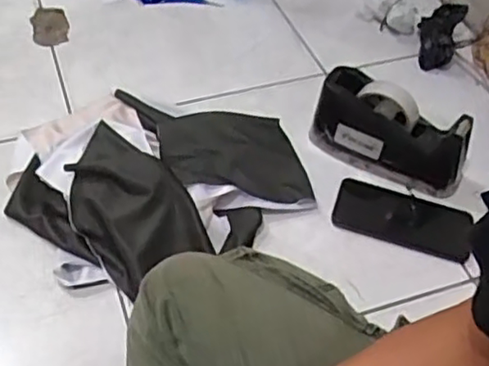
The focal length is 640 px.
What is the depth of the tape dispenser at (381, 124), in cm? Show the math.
Opposite edges: (317, 101), (465, 163)
Actual span ≈ 20.6 cm
Span in pixels = √((465 − 317)² + (163 − 101)²) = 160 px
Depth = focal length × actual span ÷ span in pixels = 640 × 20.6 ÷ 160 = 82.4 cm
